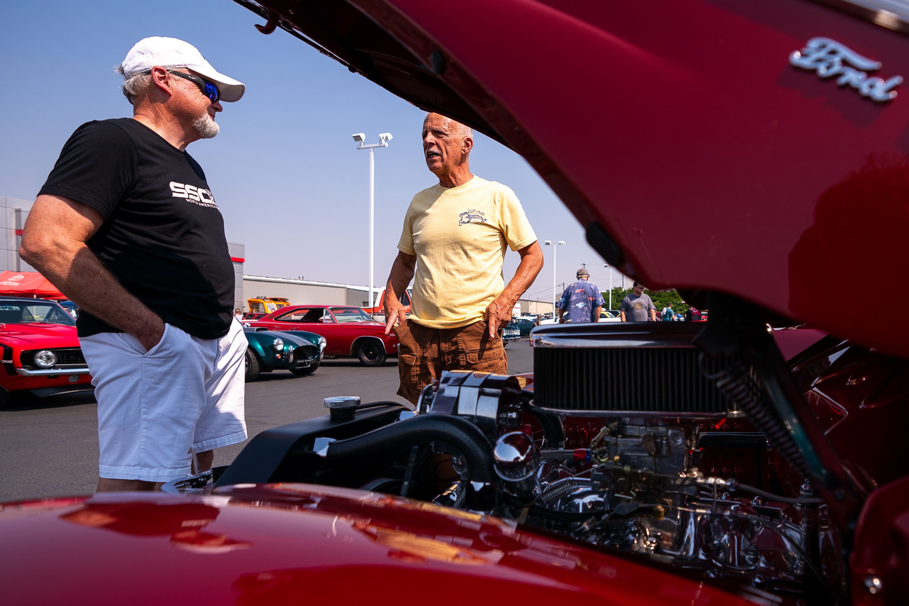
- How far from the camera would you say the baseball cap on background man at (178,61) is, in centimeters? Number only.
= 204.7
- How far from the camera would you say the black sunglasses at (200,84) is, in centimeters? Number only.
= 209.6
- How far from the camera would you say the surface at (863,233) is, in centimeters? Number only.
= 108.4
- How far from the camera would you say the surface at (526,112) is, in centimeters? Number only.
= 116.0
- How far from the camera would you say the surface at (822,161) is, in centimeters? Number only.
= 109.2
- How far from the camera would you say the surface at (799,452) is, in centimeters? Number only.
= 116.5
